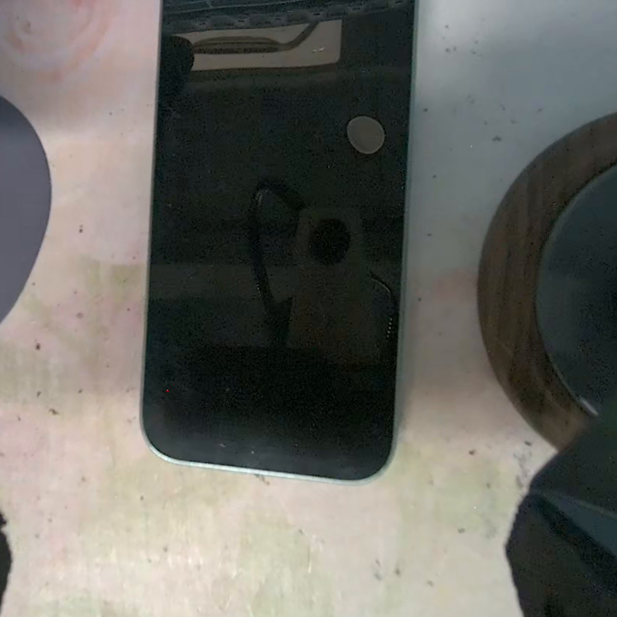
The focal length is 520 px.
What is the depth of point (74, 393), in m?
0.157
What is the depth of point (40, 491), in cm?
15.7
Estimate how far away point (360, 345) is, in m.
0.139
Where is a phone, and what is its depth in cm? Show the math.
Position in the image: (275, 286)
Opposite edges: (153, 180), (405, 192)
Apparent span = sqrt((405 - 153)**2 + (192 - 180)**2) = 252 px
Real span ~ 7.0 cm
Depth = focal length * real span / apparent span = 520 * 7.0 / 252 = 14.4 cm
